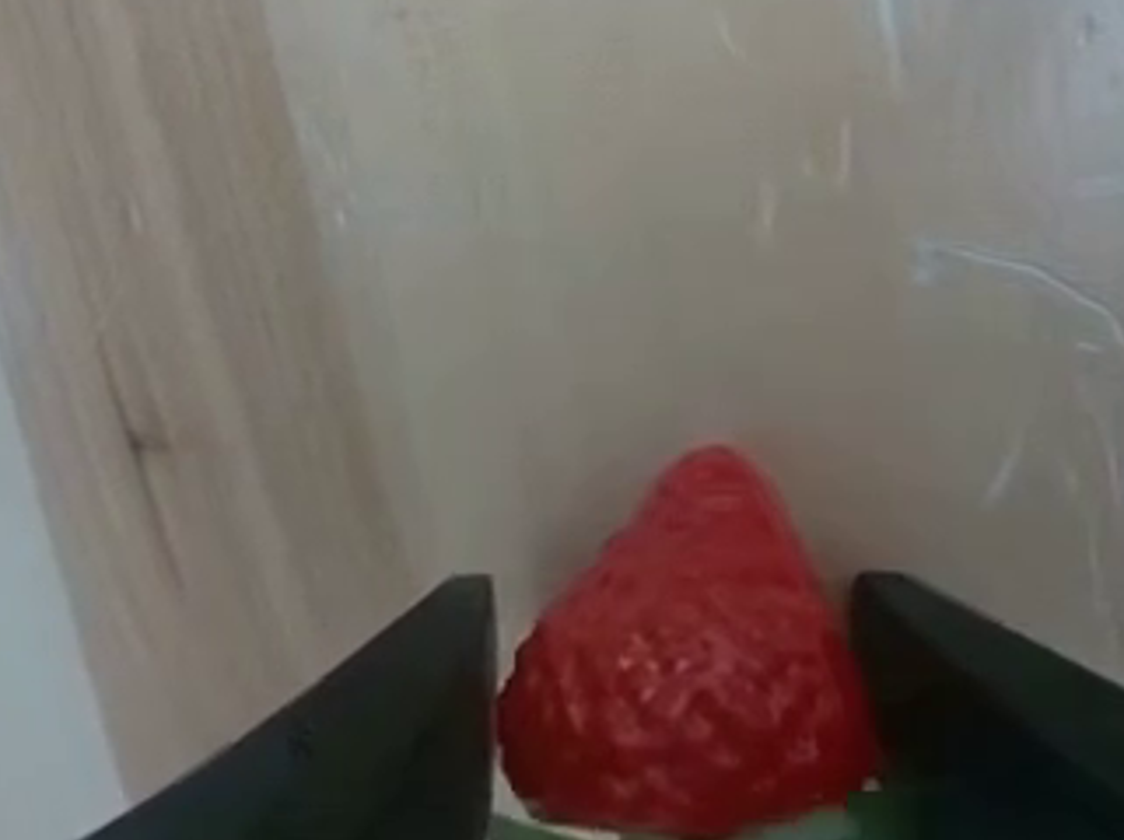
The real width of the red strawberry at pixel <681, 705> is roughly 2.9 cm.
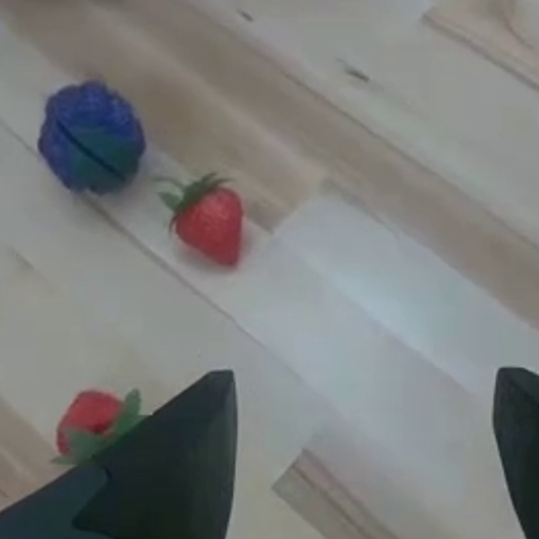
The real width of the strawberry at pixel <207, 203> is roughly 3.3 cm.
